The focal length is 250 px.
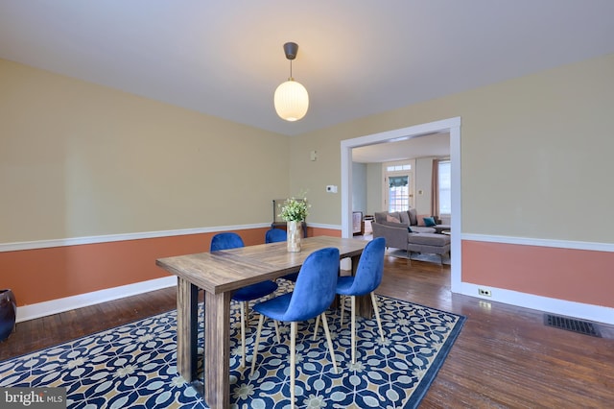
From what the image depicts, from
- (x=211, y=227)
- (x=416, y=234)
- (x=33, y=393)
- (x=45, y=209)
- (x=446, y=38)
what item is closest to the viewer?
(x=33, y=393)

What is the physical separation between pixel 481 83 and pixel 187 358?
398cm

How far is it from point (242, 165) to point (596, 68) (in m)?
4.47

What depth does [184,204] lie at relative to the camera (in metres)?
3.75

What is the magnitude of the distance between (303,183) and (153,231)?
2.69m

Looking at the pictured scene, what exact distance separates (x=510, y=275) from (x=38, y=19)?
511cm

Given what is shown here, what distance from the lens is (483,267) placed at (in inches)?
122

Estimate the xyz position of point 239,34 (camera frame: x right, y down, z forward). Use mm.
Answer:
(-570, -1434, 2121)

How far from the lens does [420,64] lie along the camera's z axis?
259cm

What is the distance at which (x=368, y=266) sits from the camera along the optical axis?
198 centimetres

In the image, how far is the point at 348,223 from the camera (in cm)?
439

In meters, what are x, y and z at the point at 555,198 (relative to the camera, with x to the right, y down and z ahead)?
(2.62, -0.07, 2.65)

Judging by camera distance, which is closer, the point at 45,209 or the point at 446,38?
the point at 446,38

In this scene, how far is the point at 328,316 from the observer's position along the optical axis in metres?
2.71

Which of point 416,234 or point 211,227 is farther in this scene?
point 416,234

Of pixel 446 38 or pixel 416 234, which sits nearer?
pixel 446 38

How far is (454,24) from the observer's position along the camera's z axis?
2023mm

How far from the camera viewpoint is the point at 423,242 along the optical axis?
5.02 meters

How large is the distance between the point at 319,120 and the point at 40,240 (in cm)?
388

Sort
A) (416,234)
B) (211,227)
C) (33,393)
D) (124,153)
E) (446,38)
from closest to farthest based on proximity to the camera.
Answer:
(33,393) → (446,38) → (124,153) → (211,227) → (416,234)

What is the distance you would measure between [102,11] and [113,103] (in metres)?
1.52

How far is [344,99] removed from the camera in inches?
134

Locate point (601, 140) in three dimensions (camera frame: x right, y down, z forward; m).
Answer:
(2.85, -0.62, 2.44)
